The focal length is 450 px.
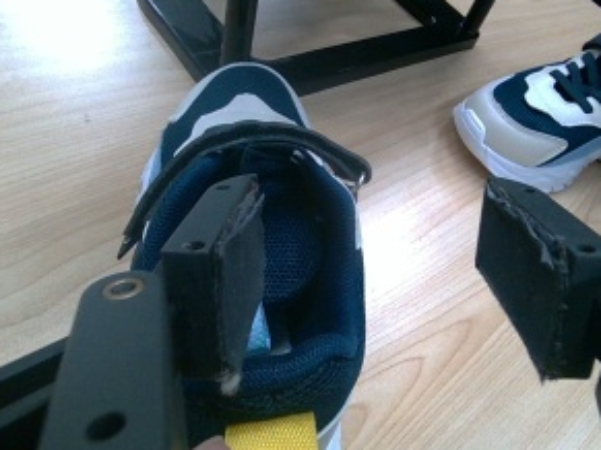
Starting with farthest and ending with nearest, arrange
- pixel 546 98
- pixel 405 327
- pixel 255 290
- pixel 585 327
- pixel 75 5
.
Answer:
pixel 75 5, pixel 546 98, pixel 405 327, pixel 255 290, pixel 585 327

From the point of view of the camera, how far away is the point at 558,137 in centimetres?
27.2

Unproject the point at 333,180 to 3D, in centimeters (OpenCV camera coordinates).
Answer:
(1.1, -1.5, 15.0)

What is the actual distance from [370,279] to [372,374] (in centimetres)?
5.0

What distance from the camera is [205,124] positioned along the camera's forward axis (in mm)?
207

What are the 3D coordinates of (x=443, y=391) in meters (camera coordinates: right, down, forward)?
(0.070, 0.081, 0.213)

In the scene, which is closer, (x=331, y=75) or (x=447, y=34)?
(x=331, y=75)

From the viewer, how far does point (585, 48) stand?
0.303m

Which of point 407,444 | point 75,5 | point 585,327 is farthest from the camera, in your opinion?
point 75,5

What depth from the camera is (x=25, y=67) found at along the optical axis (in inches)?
10.67

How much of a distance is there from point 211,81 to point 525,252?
0.618 feet

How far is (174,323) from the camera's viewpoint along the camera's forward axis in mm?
75

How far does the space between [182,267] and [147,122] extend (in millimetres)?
214

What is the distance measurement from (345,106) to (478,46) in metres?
0.184

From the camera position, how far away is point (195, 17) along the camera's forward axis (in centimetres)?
31.2

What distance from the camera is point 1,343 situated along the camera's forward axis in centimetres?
18.9

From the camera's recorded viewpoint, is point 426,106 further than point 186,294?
Yes

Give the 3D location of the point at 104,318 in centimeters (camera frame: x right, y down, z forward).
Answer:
(-2.8, 1.4, 6.9)

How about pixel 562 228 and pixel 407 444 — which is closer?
pixel 562 228

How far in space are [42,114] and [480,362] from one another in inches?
10.58

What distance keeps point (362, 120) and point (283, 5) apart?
0.135m

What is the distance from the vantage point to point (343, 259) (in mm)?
150

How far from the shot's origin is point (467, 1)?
1.494ft
